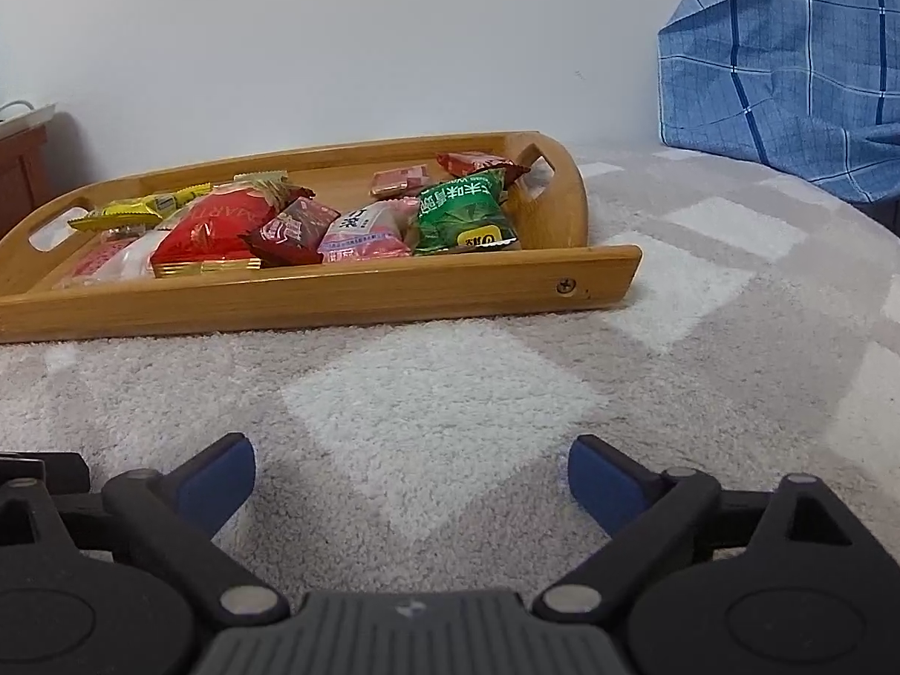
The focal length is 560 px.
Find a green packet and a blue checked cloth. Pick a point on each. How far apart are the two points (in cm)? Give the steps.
Green packet: at (462, 214), depth ≈ 24.7 cm
Blue checked cloth: at (842, 44), depth ≈ 47.1 cm
Difference across the image ≈ 57.8 cm
Depth difference = 47.1 - 24.7 = 22.4 cm
Total distance = √(difference across the image² + depth difference²) = √(57.8² + 22.4²) = 62.0 cm
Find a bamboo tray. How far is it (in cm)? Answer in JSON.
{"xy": [12, 301], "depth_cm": 23.3}
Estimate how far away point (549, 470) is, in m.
0.159
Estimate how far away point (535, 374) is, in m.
0.196
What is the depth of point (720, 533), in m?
0.078
